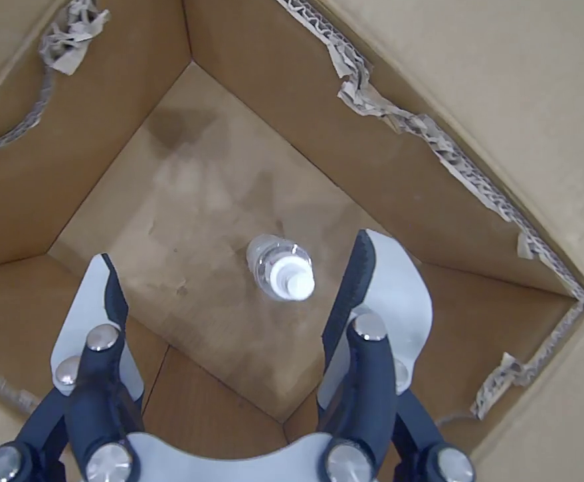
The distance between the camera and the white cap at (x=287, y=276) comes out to 187 mm.
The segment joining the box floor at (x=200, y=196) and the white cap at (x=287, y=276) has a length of 144 mm.
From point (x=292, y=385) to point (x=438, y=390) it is 145 mm.
